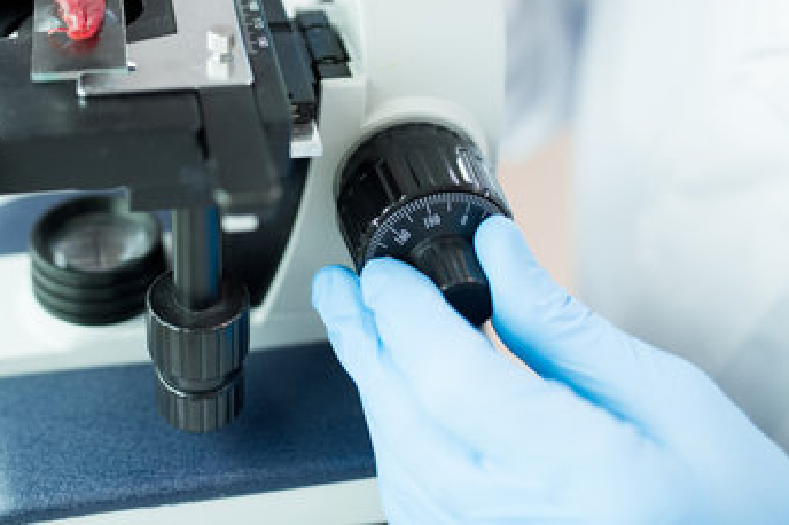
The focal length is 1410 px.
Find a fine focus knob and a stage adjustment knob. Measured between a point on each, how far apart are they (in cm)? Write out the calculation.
Fine focus knob: at (423, 207), depth ≈ 37.5 cm
Stage adjustment knob: at (198, 356), depth ≈ 38.0 cm
Offset across the image ≈ 7.2 cm
Depth offset = 38.0 − 37.5 = 0.5 cm
Total distance = √(offset across the image² + depth offset²) = √(7.2² + 0.5²) = 7.2 cm
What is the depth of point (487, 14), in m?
0.398
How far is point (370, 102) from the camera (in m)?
0.404
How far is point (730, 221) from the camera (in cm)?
45.0
